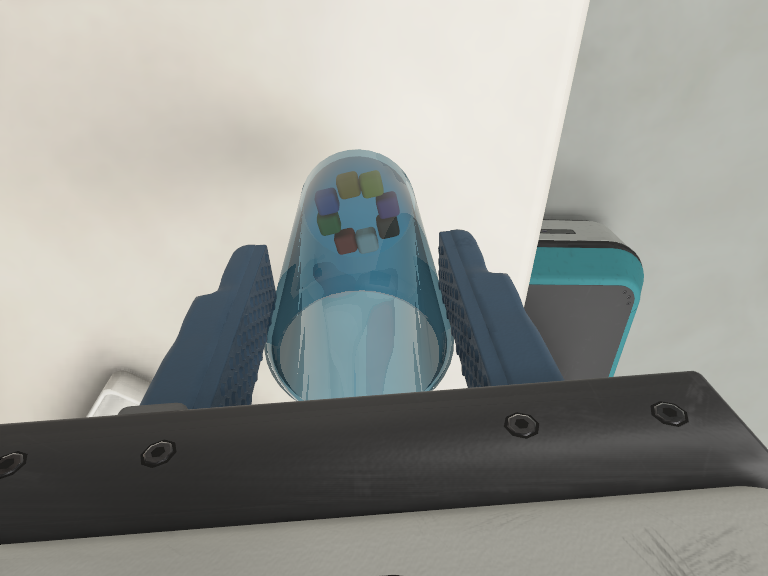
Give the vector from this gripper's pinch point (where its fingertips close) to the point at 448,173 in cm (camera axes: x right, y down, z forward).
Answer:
(5.1, -6.7, 16.9)

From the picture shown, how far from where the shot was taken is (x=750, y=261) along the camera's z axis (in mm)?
1377

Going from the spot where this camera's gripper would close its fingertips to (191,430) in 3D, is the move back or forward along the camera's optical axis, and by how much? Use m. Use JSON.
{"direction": "back", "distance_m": 0.090}

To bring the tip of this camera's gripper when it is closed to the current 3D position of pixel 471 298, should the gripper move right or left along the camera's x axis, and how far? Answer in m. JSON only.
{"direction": "right", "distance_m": 0.030}

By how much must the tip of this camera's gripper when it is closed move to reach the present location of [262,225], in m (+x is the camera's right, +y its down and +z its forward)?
(-0.073, -0.035, 0.181)

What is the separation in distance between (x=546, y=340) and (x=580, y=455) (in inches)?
44.51

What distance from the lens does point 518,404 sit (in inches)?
2.92

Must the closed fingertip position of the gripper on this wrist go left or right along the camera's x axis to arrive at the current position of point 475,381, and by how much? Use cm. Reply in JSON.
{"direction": "right", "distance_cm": 2.9}

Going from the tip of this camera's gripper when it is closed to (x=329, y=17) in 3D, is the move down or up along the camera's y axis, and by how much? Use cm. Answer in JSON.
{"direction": "up", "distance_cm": 14.3}

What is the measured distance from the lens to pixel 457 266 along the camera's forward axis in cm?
13.8

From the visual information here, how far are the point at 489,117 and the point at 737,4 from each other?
1.108m

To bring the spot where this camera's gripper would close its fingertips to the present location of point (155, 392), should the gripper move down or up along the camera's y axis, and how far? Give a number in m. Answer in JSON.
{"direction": "down", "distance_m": 0.028}

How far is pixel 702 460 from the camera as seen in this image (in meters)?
0.064

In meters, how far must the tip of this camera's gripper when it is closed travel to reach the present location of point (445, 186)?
0.190

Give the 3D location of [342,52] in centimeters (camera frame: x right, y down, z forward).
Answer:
(-2.4, -13.6, 29.3)

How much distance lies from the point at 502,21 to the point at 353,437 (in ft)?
0.940

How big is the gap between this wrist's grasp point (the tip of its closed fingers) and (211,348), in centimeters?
6.3

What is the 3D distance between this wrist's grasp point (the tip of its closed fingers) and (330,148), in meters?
0.178

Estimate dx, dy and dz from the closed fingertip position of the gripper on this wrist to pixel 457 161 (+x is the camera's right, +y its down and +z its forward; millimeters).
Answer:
(57, -74, 165)

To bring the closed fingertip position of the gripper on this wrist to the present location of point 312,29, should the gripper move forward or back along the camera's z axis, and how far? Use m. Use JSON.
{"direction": "forward", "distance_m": 0.122}
